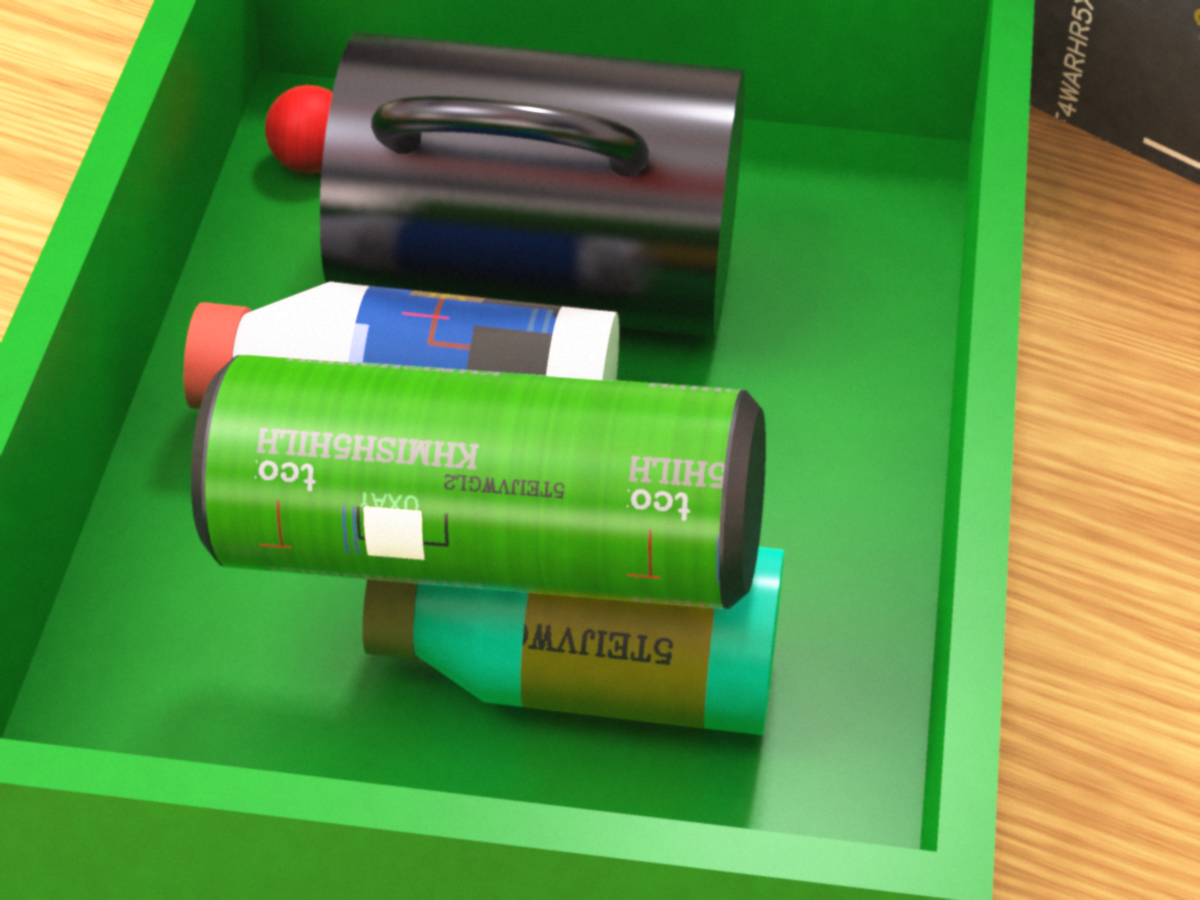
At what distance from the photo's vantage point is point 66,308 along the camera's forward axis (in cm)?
74.5

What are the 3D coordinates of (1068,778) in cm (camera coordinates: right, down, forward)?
(12.0, 8.4, 73.0)

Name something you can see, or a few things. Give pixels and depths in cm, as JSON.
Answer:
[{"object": "can", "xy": [481, 479], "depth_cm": 66.8}, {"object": "bottle", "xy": [591, 649], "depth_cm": 70.7}]

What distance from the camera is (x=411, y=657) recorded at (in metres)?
0.729

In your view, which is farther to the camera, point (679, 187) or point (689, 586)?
point (679, 187)

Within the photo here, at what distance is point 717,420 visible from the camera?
667mm

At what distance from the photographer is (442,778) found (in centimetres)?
72.2

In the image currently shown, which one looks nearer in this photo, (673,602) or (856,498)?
(673,602)

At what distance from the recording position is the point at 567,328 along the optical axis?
776 millimetres

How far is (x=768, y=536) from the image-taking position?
0.788 meters

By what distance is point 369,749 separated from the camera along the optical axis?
728 millimetres

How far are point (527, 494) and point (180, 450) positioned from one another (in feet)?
0.574

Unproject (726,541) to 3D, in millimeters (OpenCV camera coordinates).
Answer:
(29, 21, 662)

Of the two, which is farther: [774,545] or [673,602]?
[774,545]

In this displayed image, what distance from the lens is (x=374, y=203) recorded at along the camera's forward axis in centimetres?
80.4

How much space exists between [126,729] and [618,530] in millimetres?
152

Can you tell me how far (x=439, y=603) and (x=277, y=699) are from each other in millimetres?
56

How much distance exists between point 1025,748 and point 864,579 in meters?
0.069
